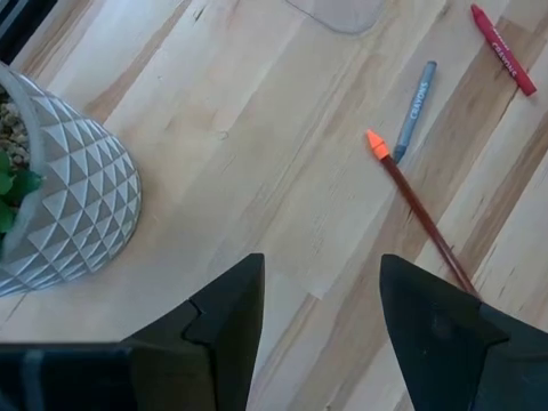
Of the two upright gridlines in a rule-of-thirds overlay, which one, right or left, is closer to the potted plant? left
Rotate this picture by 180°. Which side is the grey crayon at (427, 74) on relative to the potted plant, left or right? left
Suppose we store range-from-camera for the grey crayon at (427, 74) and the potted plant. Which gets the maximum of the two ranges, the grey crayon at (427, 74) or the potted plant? the grey crayon
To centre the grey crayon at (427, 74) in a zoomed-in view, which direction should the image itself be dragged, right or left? left
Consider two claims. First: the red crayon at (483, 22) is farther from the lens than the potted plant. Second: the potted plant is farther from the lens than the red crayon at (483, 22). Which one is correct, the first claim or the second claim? the first claim
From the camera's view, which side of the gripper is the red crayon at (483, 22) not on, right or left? left
